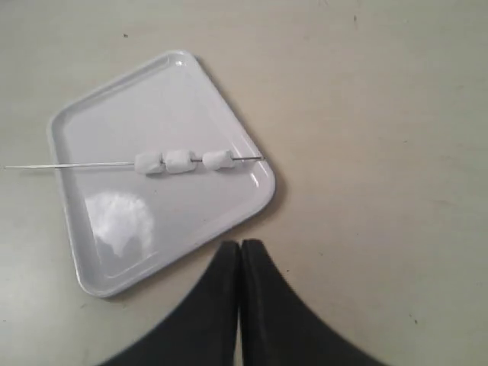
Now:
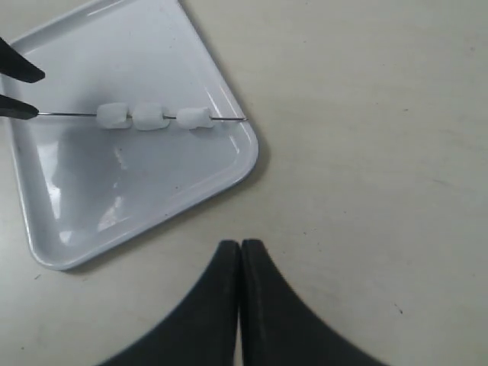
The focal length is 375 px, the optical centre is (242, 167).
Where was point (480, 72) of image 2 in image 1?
[469, 105]
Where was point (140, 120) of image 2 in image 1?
[172, 164]
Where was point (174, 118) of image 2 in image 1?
[201, 161]
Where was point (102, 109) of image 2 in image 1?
[139, 158]
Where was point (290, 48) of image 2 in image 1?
[299, 97]
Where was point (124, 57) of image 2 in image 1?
[157, 114]
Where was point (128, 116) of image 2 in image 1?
[161, 162]
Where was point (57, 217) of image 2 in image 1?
[100, 253]
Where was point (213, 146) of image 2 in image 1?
[235, 183]
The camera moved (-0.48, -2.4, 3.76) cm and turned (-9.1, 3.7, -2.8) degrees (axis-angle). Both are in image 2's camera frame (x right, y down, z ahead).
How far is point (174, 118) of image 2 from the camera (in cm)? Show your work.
Match in image 1: (201, 161)
Lens distortion: small
With the camera's turn undone = (201, 161) rotated by (9.1, -3.7, 2.8) degrees = (177, 98)
Shift in y = 98 − 118 = -20 px
Pixels from centre = 98 − 167 = -69 px
Depth = (focal length × move down − pixels from centre × move ahead) / shift = (375 × (-2.4) − (-69) × 3.76) / (-20) = (-900 − (-259.44)) / (-20) = -640.56 / (-20) = 32.0 cm
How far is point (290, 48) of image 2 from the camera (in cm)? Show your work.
Match in image 1: (299, 97)
Lens distortion: small
With the camera's turn undone = (299, 97) rotated by (9.1, -3.7, 2.8) degrees = (281, 36)
Shift in y = 36 − 48 = -12 px
Pixels from centre = 36 − 167 = -131 px
Depth = (focal length × move down − pixels from centre × move ahead) / shift = (375 × (-2.4) − (-131) × 3.76) / (-12) = (-900 − (-492.56)) / (-12) = -407.44 / (-12) = 34.0 cm
